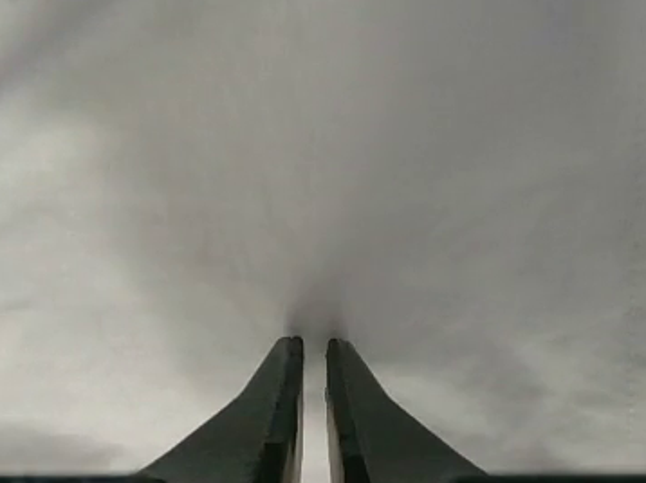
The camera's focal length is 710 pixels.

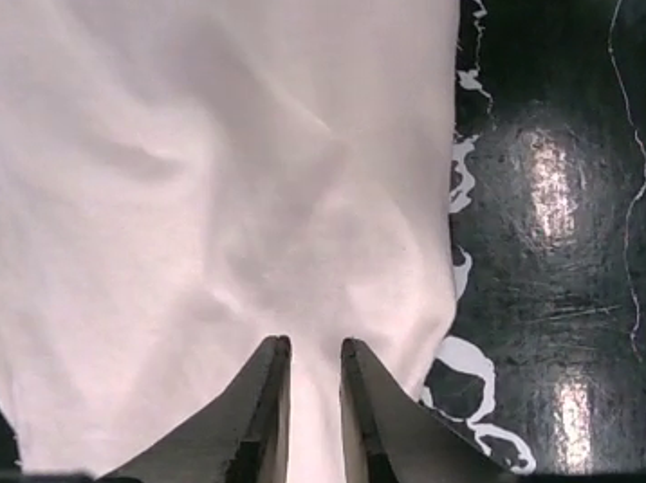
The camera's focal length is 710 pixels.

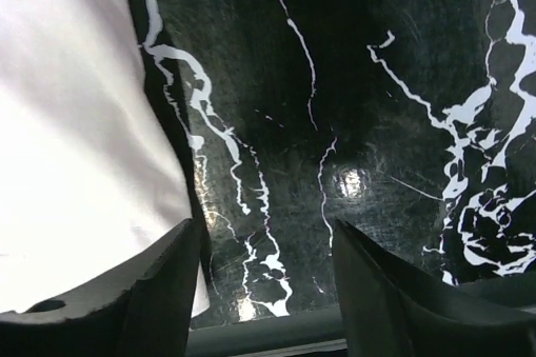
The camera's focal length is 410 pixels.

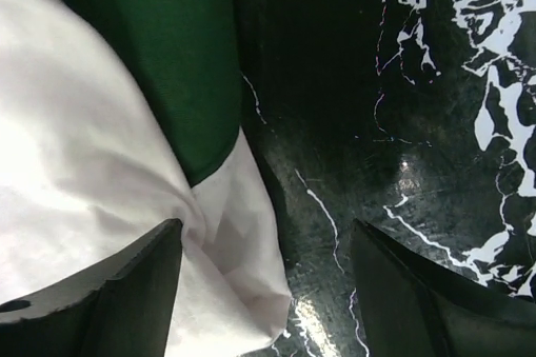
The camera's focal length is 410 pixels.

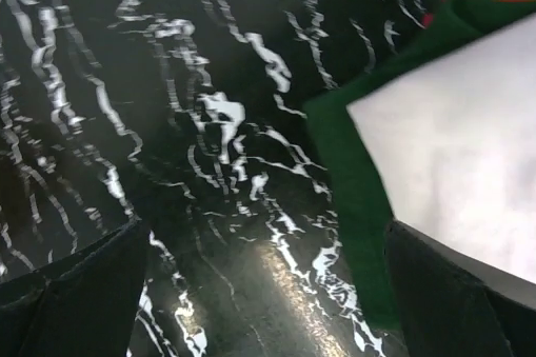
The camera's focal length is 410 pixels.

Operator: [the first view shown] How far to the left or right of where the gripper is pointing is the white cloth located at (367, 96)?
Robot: Right: 1.1 cm
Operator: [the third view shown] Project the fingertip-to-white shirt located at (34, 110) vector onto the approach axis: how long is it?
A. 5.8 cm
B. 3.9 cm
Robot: B.
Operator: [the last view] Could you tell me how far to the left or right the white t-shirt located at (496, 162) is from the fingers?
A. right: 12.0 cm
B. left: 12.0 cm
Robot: A.
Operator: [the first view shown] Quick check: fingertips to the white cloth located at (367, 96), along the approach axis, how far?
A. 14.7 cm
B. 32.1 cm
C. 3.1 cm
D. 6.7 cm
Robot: C.
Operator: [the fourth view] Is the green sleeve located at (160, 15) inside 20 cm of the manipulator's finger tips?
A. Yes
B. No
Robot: A.
